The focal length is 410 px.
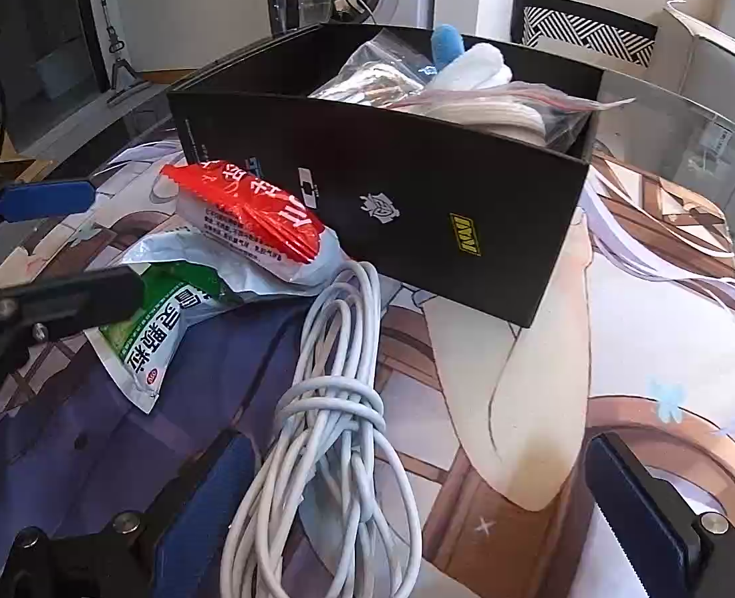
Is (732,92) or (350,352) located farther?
(732,92)

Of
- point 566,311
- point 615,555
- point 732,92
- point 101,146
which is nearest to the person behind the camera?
point 615,555

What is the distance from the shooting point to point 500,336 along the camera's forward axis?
14.8cm

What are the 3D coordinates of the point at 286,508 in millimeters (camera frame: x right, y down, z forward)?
(-21, 50, 88)

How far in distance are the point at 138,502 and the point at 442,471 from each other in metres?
0.11

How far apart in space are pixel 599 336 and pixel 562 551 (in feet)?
0.28

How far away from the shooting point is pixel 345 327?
0.12 m

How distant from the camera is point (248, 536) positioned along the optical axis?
0.09m

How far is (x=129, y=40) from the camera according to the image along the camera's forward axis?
5.394 ft

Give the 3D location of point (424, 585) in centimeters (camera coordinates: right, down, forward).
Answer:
(1.4, 8.1, 9.5)

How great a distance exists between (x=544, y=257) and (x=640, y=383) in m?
0.07

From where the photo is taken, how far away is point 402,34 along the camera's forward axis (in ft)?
0.65

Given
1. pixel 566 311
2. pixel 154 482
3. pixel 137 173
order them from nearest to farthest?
pixel 154 482
pixel 566 311
pixel 137 173

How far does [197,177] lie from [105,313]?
0.05 metres

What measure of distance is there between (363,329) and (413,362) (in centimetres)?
3.2

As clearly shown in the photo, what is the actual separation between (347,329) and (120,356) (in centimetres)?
9.9

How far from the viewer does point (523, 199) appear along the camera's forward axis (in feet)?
0.37

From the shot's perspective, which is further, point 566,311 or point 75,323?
point 566,311

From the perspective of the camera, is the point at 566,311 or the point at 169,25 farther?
the point at 169,25

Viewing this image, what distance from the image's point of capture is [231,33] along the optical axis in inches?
55.11

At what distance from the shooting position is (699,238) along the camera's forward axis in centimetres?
18.0

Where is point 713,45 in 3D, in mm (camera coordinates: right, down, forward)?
(623, -504, 448)

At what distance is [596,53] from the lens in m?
1.15
